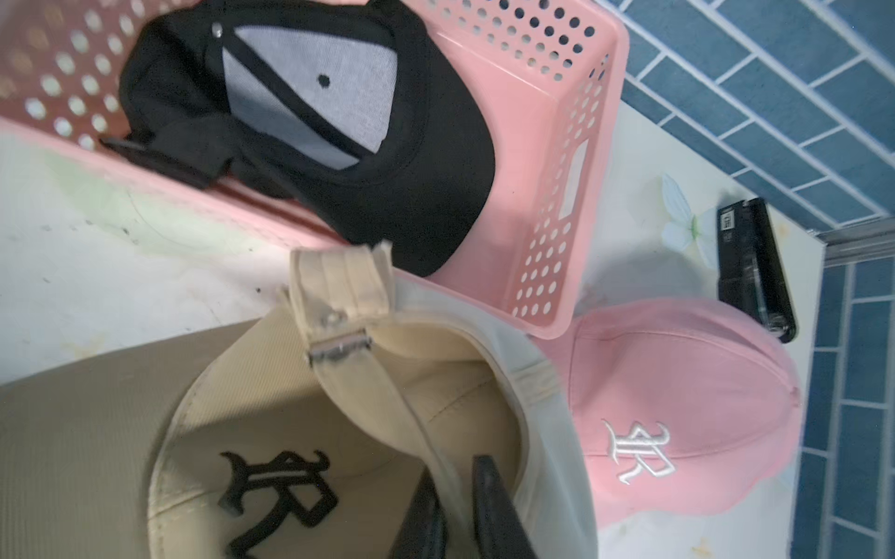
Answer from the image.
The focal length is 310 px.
Input: Considering only the black stapler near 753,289 and the pink baseball cap near 678,377, is the pink baseball cap near 678,377 in the foreground or the background?
Output: the foreground
Input: Starting a slow downward pan at the top of the picture, which would a viewer see before the other: the pink baseball cap near 678,377 or the black stapler?
Output: the black stapler
Input: Which half of the frame is the worse place to drop a tool that must not touch the black stapler, right or left?
Output: right
Input: If someone wants the gripper to back off from the pink baseball cap near 678,377, which way, left or right, should they move it in the camera's view?
Output: left
Input: Cropping away the half of the image without the black stapler, which half would be kept, right or left?
Output: right
